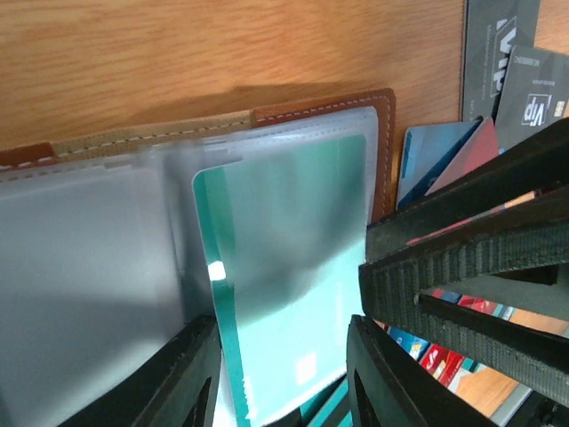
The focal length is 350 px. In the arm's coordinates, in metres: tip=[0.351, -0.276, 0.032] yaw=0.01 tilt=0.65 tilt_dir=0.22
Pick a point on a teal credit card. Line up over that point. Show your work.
Teal credit card: at (284, 267)
Going straight down, the gripper lands at: (259, 312)
Offset right in the picture ≈ 0.009 m
Offset up in the picture ≈ 0.012 m
Picture right, in the arm's axes = (cos(yaw), sin(yaw)) = (cos(0.01), sin(0.01)) = (1.000, 0.010)
Picture up, in the arm's axes = (-sin(yaw), cos(yaw)) = (-0.010, 1.000)
Move = offset right × picture right + offset up × picture up = 0.009 × (1.000, 0.010) + 0.012 × (-0.010, 1.000) = (0.009, 0.012) m
Target = tip + move = (0.351, -0.276) + (0.009, 0.012) = (0.360, -0.264) m
Length of the move = √(0.009² + 0.012²) = 0.015 m
Lined up before the move (within 0.02 m)? 0.015 < 0.02, so yes
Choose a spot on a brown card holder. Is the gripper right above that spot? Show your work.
Brown card holder: at (384, 133)
Going straight down, the gripper lands at: (259, 312)
Offset right in the picture ≈ 0.053 m
Offset up in the picture ≈ 0.048 m
Picture right, in the arm's axes = (cos(yaw), sin(yaw)) = (cos(0.01), sin(0.01)) = (1.000, 0.010)
Picture up, in the arm's axes = (-sin(yaw), cos(yaw)) = (-0.010, 1.000)
Move = offset right × picture right + offset up × picture up = 0.053 × (1.000, 0.010) + 0.048 × (-0.010, 1.000) = (0.053, 0.049) m
Target = tip + move = (0.351, -0.276) + (0.053, 0.049) = (0.404, -0.227) m
Length of the move = √(0.053² + 0.049²) = 0.072 m
Lined up (within 0.02 m)? 0.072 ≥ 0.02, so no
